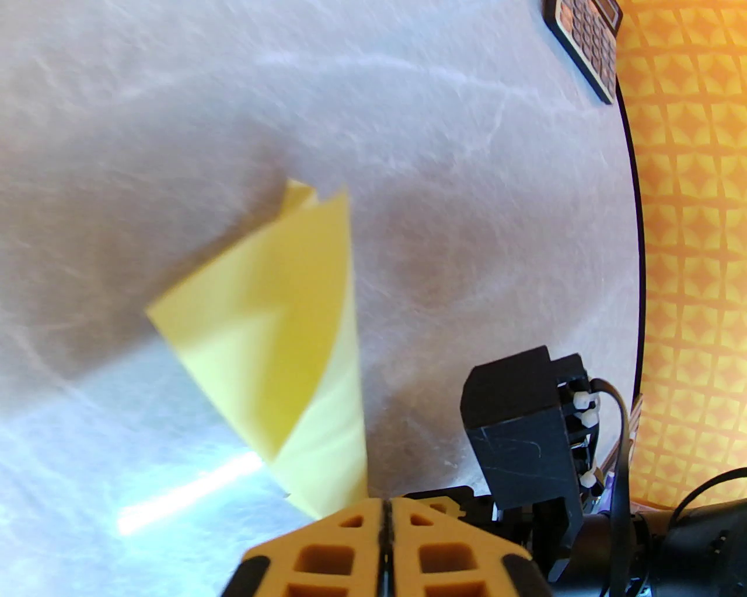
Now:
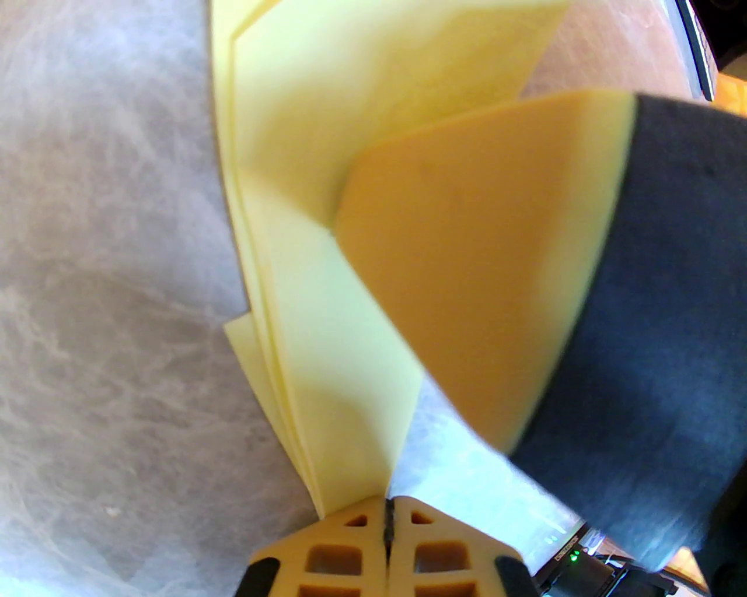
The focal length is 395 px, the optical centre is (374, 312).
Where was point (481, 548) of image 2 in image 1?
on the gripper
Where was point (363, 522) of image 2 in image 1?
on the gripper
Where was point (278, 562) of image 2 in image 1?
on the gripper
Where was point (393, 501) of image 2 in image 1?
on the gripper
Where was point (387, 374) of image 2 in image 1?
[321, 499]
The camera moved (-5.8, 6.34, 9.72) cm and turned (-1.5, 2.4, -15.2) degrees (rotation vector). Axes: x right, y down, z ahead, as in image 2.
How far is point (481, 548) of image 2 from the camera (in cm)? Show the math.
Same point in image 1: it moves with the camera, so can't triangulate
Depth by eye ≈ 6.4 cm
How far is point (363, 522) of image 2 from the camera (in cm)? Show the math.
Same point in image 1: it moves with the camera, so can't triangulate
Depth by eye ≈ 7.8 cm
